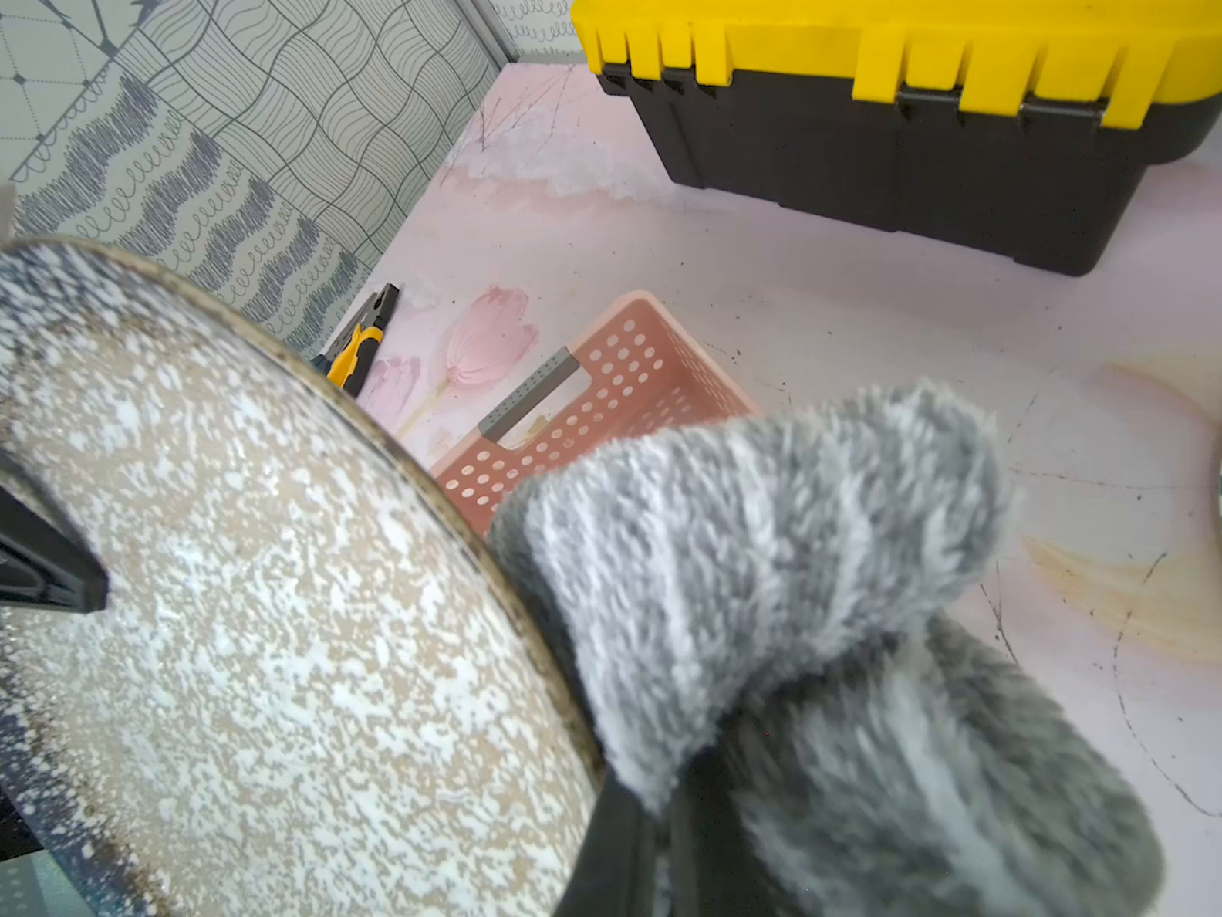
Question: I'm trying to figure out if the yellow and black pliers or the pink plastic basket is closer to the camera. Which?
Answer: The pink plastic basket

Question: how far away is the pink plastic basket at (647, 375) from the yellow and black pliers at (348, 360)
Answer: 38.1 cm

